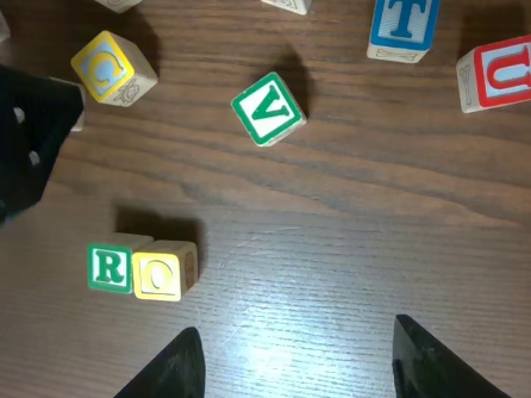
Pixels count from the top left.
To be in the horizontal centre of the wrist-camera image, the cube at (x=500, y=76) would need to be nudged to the left.
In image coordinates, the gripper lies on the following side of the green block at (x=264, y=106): right.
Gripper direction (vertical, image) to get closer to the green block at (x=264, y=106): up.
